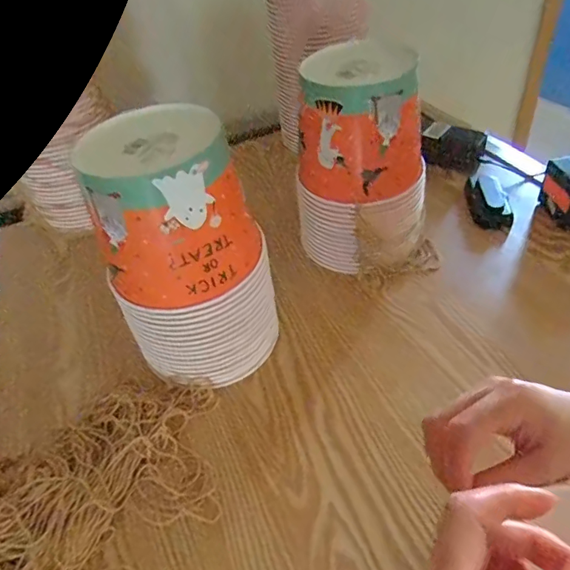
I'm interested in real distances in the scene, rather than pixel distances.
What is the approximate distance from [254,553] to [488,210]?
54.0 centimetres

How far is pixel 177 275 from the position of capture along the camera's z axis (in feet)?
1.363

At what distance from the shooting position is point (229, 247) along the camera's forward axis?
1.407ft

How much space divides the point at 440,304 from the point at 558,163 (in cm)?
27.1

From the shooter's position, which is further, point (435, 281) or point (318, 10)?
point (318, 10)

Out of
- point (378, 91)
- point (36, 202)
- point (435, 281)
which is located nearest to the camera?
point (378, 91)

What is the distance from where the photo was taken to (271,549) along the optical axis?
0.401 m

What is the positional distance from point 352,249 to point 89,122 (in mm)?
414

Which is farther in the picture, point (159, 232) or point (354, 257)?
point (354, 257)

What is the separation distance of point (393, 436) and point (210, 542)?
0.632 ft

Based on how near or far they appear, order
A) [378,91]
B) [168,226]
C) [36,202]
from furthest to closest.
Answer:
[36,202], [378,91], [168,226]

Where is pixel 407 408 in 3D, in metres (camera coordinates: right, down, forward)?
(0.124, 0.125, 0.481)

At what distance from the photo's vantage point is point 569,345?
0.522m

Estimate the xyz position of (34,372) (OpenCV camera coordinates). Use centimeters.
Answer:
(-30.0, 10.4, 56.8)

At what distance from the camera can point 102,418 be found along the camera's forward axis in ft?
1.597

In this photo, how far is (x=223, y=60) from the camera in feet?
2.882

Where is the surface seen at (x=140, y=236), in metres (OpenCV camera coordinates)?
(-0.119, -0.040, 0.390)

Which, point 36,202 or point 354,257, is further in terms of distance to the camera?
point 36,202

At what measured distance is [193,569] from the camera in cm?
39.5

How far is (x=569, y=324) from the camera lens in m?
0.544

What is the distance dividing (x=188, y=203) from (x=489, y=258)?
0.439m

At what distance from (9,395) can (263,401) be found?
0.979 ft

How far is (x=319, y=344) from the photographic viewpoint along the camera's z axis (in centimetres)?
55.7
